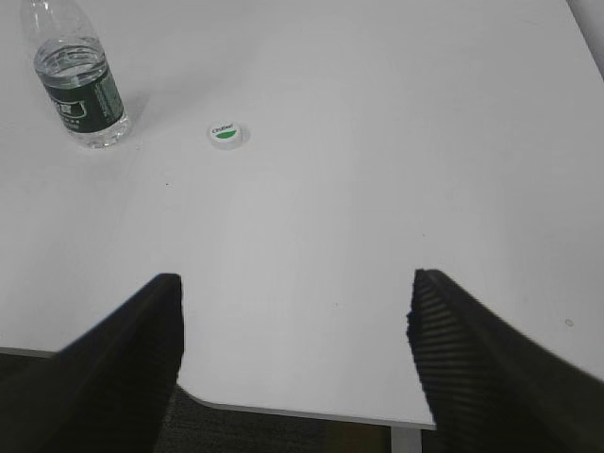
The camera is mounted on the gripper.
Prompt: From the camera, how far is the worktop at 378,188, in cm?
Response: 43.7 centimetres

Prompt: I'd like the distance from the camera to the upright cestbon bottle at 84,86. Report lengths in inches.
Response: 15.8 inches

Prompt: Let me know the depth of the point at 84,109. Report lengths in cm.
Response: 41.5 centimetres

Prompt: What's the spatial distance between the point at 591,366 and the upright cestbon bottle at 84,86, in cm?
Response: 46.0 centimetres

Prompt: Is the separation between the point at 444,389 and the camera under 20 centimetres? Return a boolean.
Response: True

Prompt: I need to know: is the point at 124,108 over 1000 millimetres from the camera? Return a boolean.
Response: False

